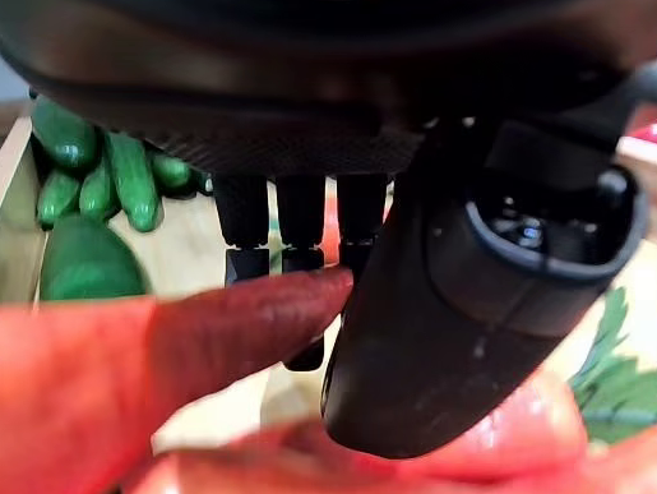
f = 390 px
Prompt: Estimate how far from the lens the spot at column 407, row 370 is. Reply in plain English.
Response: Roughly 6.2cm.

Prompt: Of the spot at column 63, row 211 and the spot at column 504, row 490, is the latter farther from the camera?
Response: no

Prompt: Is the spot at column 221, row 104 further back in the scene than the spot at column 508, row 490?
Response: no

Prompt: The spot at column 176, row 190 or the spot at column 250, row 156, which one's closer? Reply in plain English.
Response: Pretty sure it's the spot at column 250, row 156.

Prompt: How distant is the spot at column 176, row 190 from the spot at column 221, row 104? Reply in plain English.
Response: Roughly 29.0cm in a straight line.

